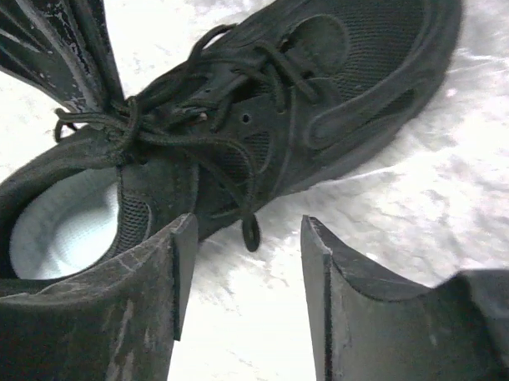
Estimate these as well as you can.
Would sliding the shoe seen at (299, 85) a little leftward in the image bring it nearer to the pale insole seen at (62, 235)? yes
Were the pale insole seen at (62, 235) and the shoe seen at (299, 85) swapped, would the camera then see the pale insole seen at (62, 235) to the left or right of the shoe seen at (299, 85)? right
